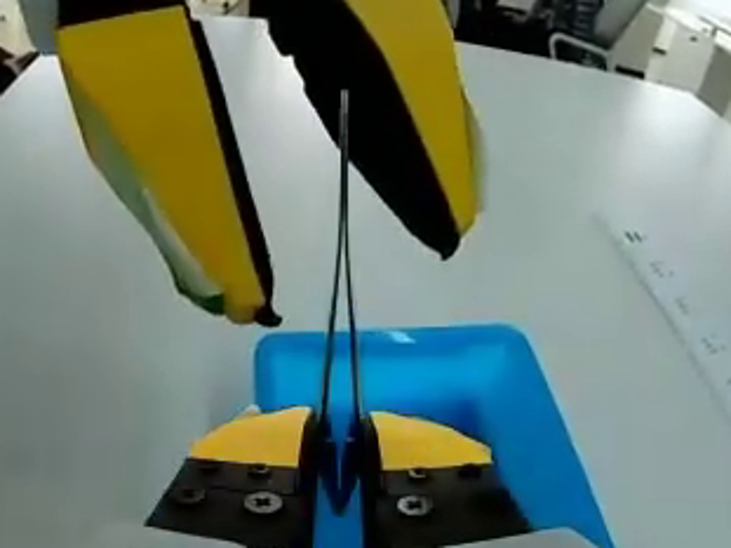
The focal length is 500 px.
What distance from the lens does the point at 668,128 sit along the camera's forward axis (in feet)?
2.15

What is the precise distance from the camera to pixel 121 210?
1.009 ft

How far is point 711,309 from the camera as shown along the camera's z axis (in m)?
0.35

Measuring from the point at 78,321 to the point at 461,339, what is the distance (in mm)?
198

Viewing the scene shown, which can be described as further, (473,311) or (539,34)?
(539,34)

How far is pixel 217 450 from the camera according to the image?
9.0 centimetres

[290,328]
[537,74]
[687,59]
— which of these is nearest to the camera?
[290,328]

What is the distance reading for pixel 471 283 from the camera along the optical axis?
0.32 metres

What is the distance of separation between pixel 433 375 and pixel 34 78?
1.622ft

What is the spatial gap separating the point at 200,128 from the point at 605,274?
0.36m

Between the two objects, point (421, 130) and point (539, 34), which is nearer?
point (421, 130)

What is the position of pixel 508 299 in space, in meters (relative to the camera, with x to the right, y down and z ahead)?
(0.094, 0.019, 0.318)

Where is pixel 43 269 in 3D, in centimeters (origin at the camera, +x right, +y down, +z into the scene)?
(-19.3, 0.5, 25.6)

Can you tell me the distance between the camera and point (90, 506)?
173 millimetres

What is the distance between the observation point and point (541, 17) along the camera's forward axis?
1.88 metres

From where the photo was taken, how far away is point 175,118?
6.5cm

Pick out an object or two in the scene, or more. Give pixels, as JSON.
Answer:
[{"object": "tweezers", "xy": [346, 323]}]

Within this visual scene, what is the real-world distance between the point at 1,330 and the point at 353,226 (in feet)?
0.78
